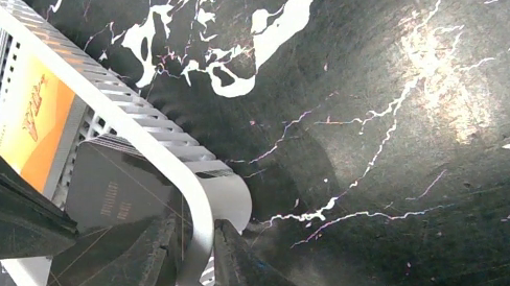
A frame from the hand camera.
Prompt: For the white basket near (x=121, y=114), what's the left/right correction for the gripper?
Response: Left by 24 millimetres

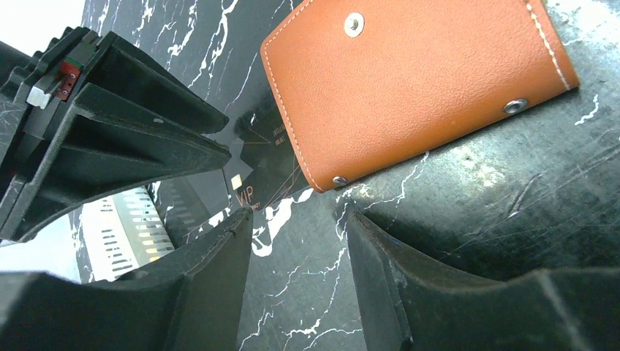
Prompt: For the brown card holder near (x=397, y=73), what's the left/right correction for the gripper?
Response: Right by 36 millimetres

